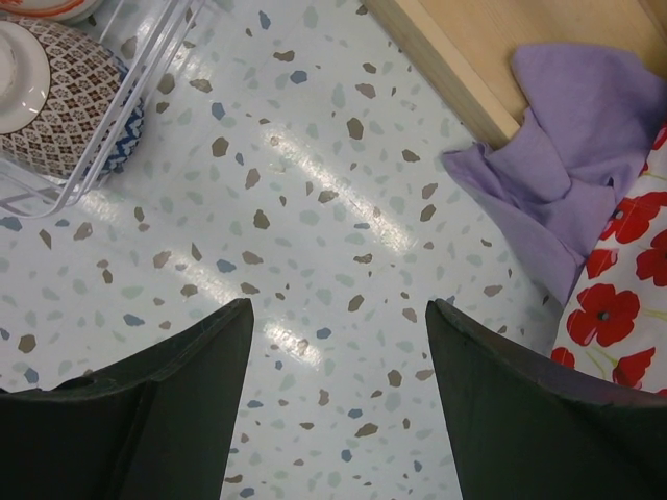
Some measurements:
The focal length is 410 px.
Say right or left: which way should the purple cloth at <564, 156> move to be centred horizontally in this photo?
left
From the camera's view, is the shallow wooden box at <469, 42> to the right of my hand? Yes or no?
Yes.
